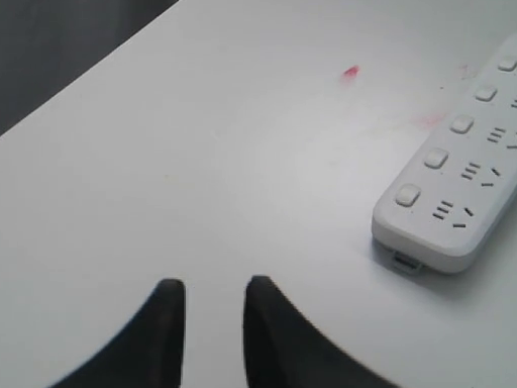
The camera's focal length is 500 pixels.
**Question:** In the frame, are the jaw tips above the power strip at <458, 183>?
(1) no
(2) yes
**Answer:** 1

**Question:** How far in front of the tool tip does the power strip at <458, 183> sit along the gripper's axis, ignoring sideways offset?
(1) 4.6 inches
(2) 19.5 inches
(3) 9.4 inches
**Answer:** 3

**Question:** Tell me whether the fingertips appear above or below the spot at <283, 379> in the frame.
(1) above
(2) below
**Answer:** 1

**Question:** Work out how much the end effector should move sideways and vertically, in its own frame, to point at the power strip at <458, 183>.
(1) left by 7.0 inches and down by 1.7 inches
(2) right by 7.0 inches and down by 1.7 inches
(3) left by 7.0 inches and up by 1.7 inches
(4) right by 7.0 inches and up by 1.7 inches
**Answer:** 2

